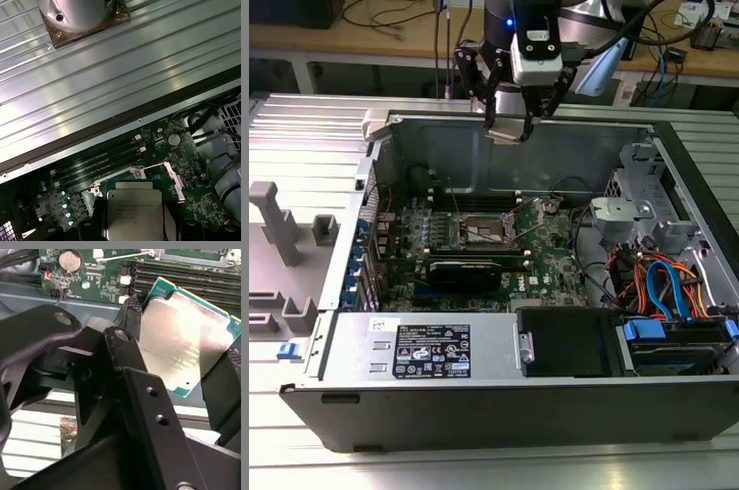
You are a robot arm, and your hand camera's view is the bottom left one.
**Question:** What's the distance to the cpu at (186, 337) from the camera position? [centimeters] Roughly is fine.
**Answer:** 15 centimeters.

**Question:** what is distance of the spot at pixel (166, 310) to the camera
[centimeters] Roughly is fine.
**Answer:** 14 centimeters.

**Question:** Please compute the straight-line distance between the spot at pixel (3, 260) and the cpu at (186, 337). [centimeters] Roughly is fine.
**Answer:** 25 centimeters.

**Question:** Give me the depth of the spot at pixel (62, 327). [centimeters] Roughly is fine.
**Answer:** 11 centimeters.

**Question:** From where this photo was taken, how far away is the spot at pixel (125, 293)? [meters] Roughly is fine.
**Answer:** 0.31 meters.

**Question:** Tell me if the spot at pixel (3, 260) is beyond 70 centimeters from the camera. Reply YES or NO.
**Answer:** NO.

